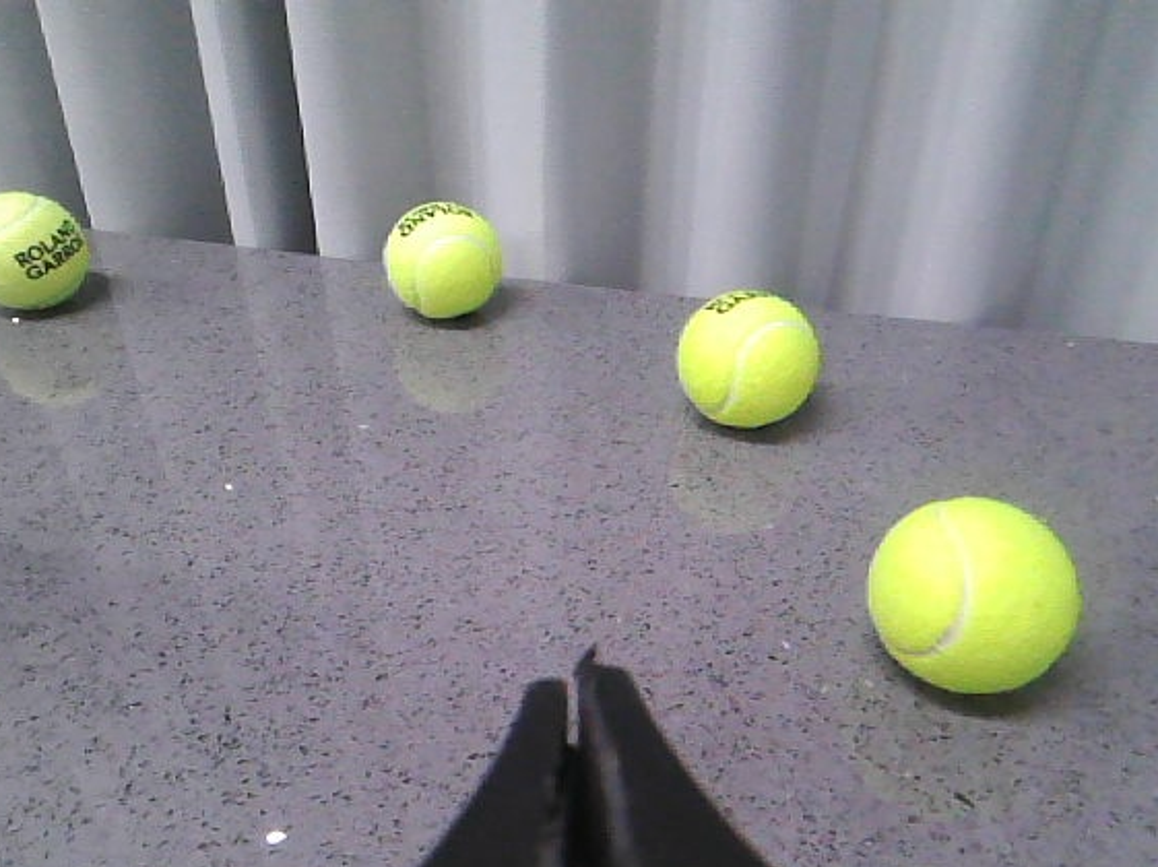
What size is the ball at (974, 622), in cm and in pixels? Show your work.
Physical size ≈ 6.4 cm
Edges: (974, 498), (974, 692)
Apparent size = 692 − 498 = 194 px
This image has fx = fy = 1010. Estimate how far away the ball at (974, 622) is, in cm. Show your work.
Depth = focal length × physical size ÷ apparent size = 1010 × 6.4 ÷ 194 = 33.3 cm
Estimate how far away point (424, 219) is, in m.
0.57
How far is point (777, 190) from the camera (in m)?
0.60
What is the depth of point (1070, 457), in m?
0.48
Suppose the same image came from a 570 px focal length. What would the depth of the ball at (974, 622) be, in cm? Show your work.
Depth = focal length × physical size ÷ apparent size = 570 × 6.4 ÷ 194 = 18.8 cm
